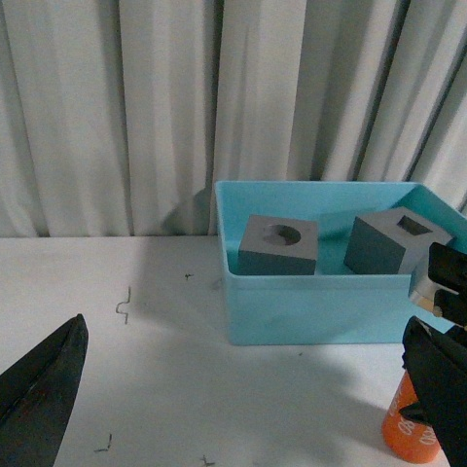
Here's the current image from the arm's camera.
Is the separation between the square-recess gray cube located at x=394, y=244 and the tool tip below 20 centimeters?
No
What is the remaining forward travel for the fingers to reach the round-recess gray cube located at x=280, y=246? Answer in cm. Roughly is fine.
Approx. 30 centimeters
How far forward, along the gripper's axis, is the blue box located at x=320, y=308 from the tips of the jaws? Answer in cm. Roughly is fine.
Approx. 23 centimeters
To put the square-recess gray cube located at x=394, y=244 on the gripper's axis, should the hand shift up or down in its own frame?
Down
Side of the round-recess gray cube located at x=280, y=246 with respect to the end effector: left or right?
Right
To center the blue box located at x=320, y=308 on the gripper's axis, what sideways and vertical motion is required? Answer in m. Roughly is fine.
Right: 0.11 meters, down: 0.19 meters
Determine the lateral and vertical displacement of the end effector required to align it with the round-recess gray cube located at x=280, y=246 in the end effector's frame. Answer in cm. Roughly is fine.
Right: 8 centimeters, down: 16 centimeters
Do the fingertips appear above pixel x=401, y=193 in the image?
No
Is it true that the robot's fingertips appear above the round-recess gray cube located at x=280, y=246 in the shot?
No
